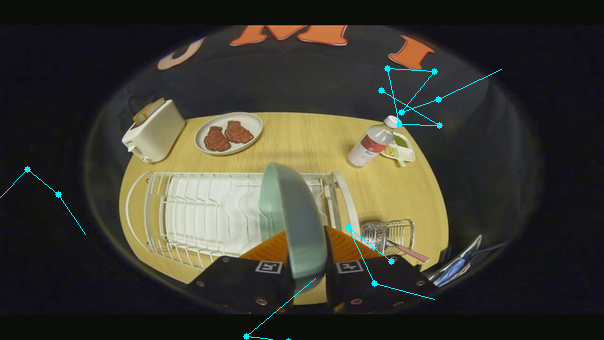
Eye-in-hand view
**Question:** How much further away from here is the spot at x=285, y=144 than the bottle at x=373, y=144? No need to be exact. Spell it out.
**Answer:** ten centimetres

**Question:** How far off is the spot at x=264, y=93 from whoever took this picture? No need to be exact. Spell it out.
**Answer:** forty-two centimetres

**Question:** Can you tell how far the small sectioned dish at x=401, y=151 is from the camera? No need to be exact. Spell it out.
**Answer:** forty-three centimetres

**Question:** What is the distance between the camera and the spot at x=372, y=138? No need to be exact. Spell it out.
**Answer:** twenty-eight centimetres

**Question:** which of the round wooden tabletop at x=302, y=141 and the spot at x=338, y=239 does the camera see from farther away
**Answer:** the round wooden tabletop at x=302, y=141

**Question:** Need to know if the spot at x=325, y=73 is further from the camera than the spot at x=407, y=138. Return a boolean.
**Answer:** false

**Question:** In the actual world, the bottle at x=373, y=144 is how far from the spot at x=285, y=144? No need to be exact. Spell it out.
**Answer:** twenty-two centimetres

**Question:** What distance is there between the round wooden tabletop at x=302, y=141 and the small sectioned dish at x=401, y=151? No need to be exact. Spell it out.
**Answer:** thirty-two centimetres

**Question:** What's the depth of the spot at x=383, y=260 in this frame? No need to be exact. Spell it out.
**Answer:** seven centimetres

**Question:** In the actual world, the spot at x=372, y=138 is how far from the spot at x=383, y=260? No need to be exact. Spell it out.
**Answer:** twenty-seven centimetres

